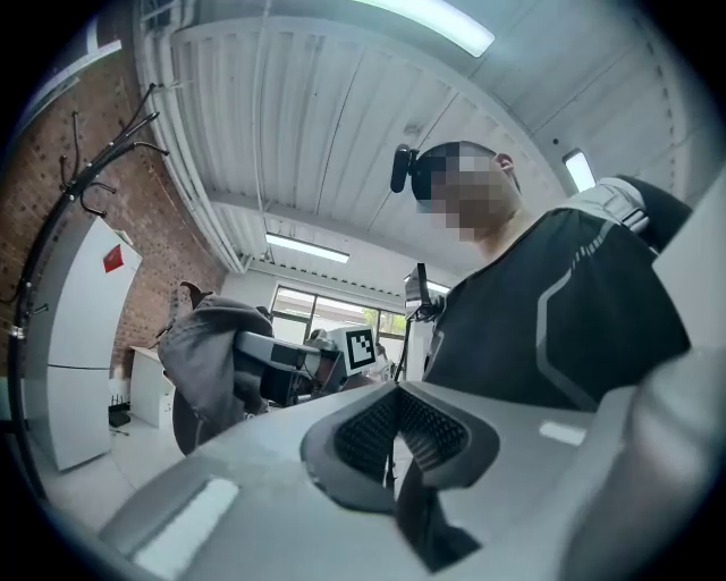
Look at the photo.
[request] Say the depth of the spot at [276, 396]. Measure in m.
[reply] 0.196 m
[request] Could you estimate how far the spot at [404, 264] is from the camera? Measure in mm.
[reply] 2894 mm
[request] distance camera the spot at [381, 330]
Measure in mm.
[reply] 3934 mm
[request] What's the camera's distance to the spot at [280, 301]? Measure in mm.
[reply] 3427 mm
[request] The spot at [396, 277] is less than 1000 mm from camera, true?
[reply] no
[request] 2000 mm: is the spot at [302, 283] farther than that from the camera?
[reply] yes
